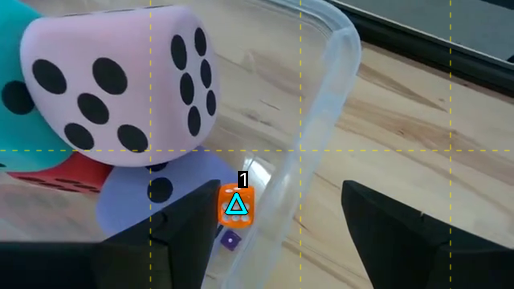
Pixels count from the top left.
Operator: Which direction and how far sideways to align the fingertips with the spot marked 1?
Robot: left by 0.018 m
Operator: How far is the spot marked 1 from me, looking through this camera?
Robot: approx. 0.098 m
